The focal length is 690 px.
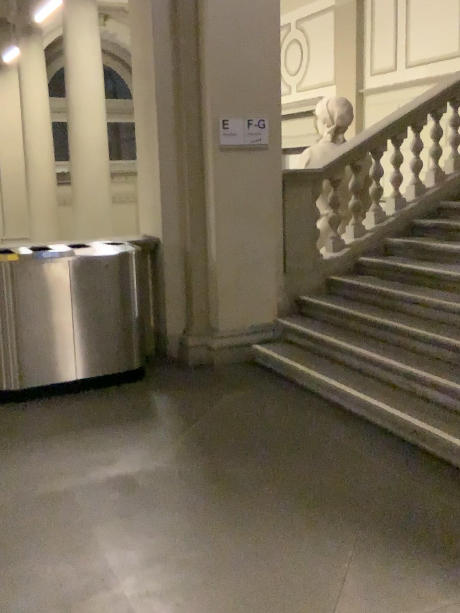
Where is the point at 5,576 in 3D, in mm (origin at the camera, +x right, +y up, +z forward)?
(-862, -1039, 2690)

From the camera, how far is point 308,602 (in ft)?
8.14

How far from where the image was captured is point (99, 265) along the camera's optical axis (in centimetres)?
486

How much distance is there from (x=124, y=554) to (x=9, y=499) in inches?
31.1

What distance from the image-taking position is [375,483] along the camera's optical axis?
3.37 meters

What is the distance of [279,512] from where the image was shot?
123 inches

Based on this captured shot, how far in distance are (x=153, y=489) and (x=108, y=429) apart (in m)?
0.89

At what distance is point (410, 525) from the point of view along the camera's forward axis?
2977mm

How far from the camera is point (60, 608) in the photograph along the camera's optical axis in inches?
97.9

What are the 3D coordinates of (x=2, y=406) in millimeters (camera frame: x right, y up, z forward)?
(-1517, -666, 4613)

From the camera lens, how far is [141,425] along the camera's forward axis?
4.22m

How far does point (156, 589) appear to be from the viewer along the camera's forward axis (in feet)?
8.47

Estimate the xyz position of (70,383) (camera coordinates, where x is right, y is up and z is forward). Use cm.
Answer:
(-114, -55, 493)

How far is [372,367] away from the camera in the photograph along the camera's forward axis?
4.66m

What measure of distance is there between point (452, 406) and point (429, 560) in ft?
4.39
